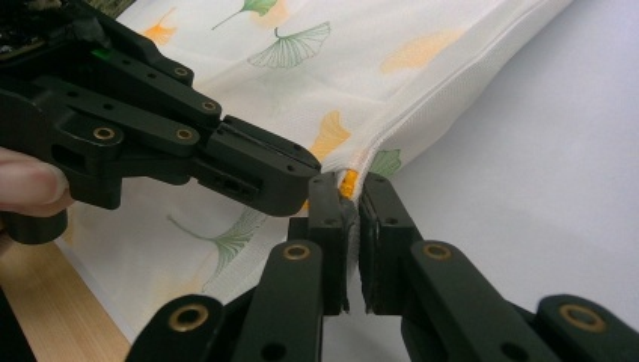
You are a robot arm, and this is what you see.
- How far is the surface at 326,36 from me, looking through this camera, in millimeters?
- 217 mm
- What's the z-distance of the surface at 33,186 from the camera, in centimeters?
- 9.9 cm
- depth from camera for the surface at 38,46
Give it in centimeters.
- 10.1 cm
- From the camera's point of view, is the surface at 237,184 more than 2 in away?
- yes
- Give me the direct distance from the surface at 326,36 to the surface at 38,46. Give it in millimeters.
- 158 mm
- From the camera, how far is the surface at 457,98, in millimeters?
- 148 mm
